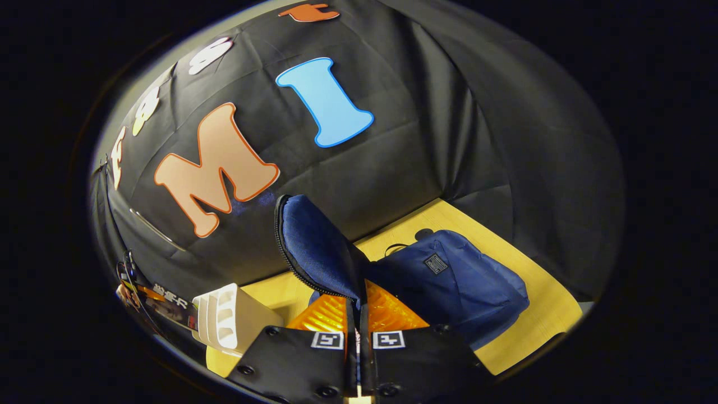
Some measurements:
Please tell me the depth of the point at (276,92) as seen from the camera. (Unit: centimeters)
Its depth is about 30.0 centimeters.
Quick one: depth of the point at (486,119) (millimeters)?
Maybe 386 millimeters.
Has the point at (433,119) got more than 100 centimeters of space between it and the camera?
no
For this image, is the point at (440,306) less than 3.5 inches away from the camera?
no
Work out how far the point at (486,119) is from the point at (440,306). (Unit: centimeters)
I get 57.6 centimeters.
